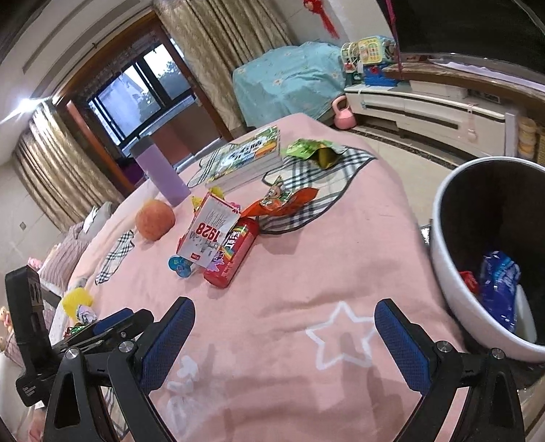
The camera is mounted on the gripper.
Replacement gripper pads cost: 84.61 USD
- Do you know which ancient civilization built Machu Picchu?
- Machu Picchu was built by the Inca.
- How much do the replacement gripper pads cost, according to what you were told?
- The replacement gripper pads cost 84.61 USD.
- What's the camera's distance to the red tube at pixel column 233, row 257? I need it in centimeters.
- Approx. 24 cm.
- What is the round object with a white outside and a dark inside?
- It looks like an open bin.
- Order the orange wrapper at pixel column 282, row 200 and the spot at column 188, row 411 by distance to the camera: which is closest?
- The spot at column 188, row 411.
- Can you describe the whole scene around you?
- I'm in a room seen at a tilt, with a window and beige curtains in the back corner. In front of me is a surface covered in pale pink fabric with star shapes, holding an assortment of small packets and other items. There is a low cabinet along the far wall and an open round container off to the right.
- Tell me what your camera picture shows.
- It shows a bedroom with various small items spread on a pink-covered surface, and parts of my gripper at the bottom edge.
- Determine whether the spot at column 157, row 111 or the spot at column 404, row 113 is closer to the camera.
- The spot at column 404, row 113.
